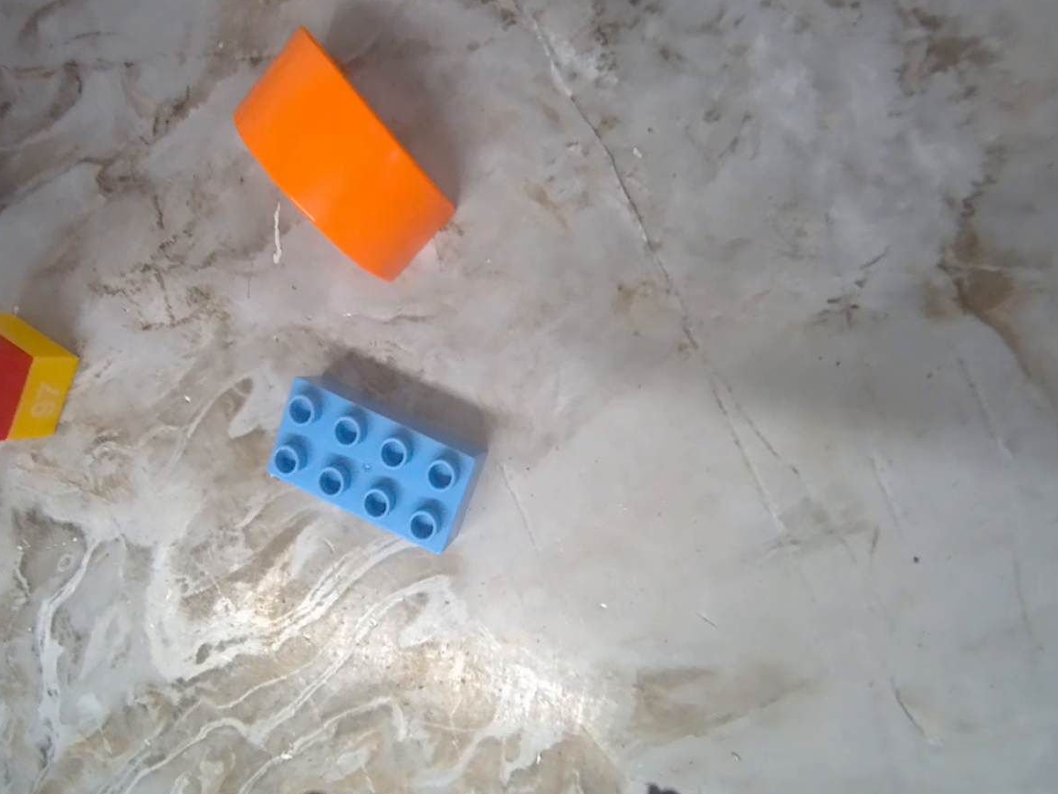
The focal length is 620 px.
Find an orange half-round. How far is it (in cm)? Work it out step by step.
Pixel: (333, 160)
Edges: (291, 199), (382, 123)
Size in the image = √((382 - 291)² + (199 - 123)²) = 119 px
Actual size ≈ 3.1 cm
Depth = focal length × actual size / size in the image = 620 × 3.1 / 119 = 16.2 cm
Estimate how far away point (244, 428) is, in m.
0.223
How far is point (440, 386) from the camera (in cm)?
20.7
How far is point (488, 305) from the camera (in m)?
0.200
